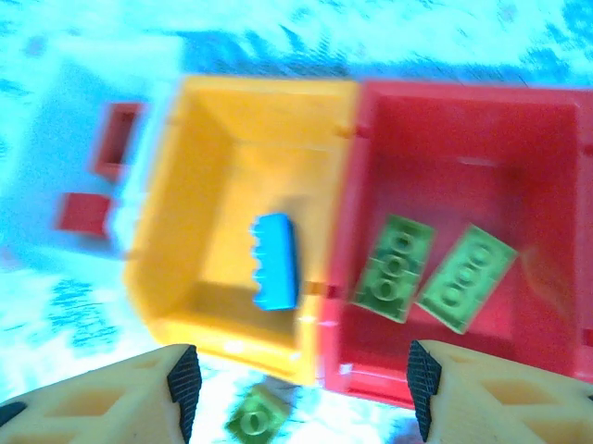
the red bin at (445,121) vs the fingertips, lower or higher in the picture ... higher
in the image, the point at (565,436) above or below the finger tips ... below
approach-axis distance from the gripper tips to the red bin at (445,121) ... 15.2 centimetres
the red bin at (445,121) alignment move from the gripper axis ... right by 8.8 centimetres and up by 3.5 centimetres
